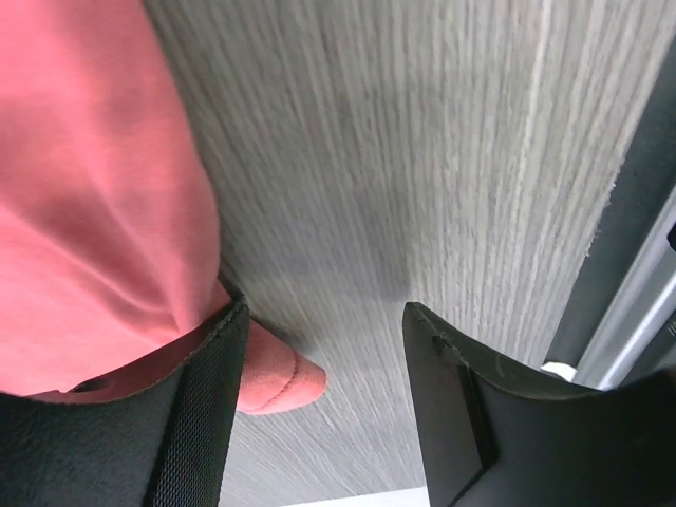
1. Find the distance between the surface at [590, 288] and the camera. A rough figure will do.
Around 195 mm.
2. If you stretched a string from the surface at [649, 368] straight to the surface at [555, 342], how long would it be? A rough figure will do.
Around 46 mm.
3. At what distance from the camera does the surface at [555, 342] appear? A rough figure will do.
Around 231 mm.
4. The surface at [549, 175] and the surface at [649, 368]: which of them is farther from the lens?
The surface at [649, 368].
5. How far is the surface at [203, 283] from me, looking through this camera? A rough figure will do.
Around 120 mm.
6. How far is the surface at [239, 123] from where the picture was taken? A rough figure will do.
Around 98 mm.
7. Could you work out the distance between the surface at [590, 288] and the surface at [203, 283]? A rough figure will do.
Around 175 mm.
